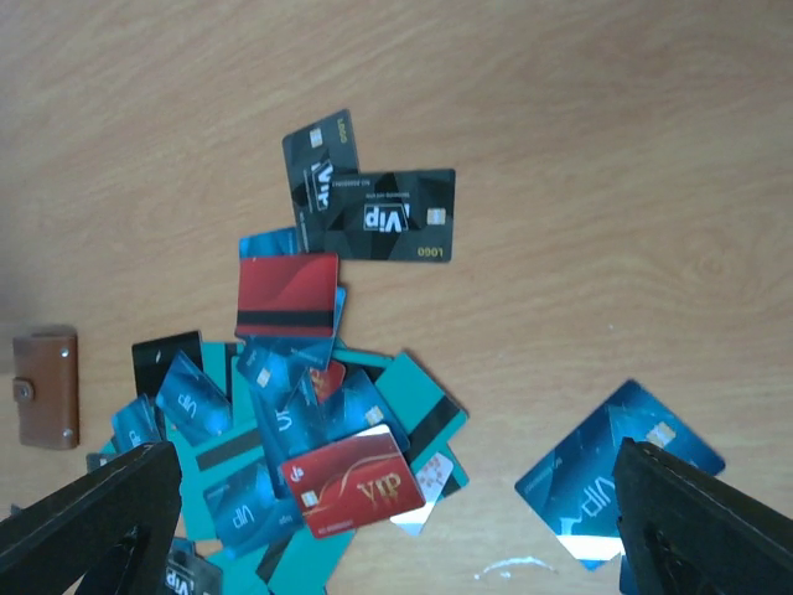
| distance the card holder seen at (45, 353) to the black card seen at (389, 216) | 37.0 centimeters. |
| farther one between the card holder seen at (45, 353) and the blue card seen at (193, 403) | The card holder. |
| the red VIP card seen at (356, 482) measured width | 5.2 centimeters. |
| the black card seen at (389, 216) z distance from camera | 29.3 centimeters. |
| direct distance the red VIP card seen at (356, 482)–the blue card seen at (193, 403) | 15.2 centimeters. |
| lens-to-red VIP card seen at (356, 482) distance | 29.6 centimeters. |
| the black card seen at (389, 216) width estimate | 5.3 centimeters. |
